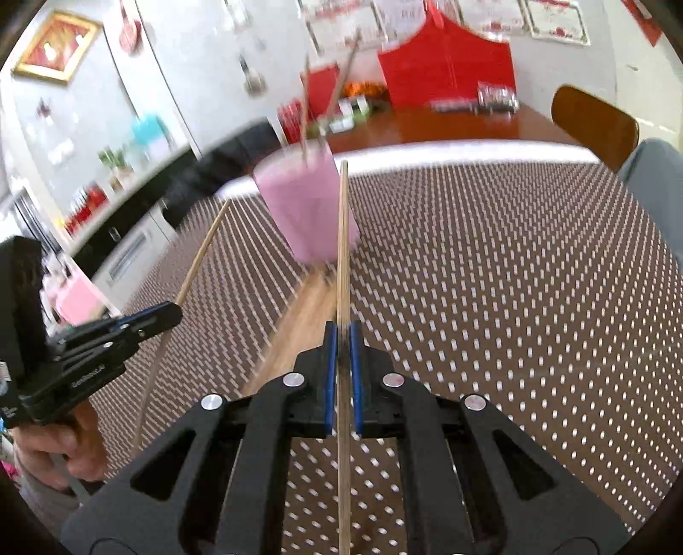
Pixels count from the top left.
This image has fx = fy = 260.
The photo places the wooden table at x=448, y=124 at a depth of 19.9 in.
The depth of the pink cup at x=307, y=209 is 9.6 in.
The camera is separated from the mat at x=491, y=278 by 8.1 in.
